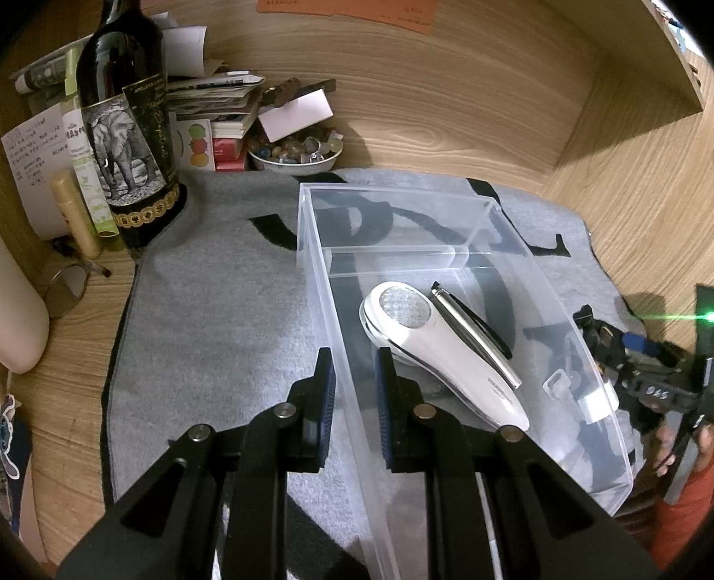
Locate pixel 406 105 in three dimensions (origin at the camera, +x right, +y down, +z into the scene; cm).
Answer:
(6.6, -24.5, 31.3)

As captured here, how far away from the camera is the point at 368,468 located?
8.9 centimetres

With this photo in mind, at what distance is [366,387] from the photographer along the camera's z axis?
17.4cm

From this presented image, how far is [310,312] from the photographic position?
0.200 metres

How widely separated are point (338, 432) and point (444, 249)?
0.181 metres

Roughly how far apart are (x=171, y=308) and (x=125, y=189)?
0.098 m

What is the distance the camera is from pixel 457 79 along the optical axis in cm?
28.5

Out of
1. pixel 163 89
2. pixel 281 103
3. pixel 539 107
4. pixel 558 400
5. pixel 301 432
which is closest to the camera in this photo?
pixel 301 432

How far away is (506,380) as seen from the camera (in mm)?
174

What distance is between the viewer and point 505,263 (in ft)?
0.664

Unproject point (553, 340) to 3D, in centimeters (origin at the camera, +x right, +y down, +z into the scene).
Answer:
(13.8, 3.6, 16.1)

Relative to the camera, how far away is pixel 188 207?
205 millimetres

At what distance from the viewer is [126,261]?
0.204 m

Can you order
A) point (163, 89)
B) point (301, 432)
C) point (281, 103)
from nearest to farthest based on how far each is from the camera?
point (301, 432) < point (163, 89) < point (281, 103)

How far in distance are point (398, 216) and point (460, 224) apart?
0.060 meters

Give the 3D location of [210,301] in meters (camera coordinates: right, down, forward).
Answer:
(-0.110, 0.009, 0.191)

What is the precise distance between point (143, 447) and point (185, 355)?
72 millimetres

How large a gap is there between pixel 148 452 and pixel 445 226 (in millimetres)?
277

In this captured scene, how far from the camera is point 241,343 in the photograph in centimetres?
17.8

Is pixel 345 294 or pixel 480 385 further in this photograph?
pixel 345 294

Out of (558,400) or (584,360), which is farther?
(558,400)

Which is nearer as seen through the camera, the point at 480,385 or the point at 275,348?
the point at 480,385

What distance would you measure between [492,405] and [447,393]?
34mm
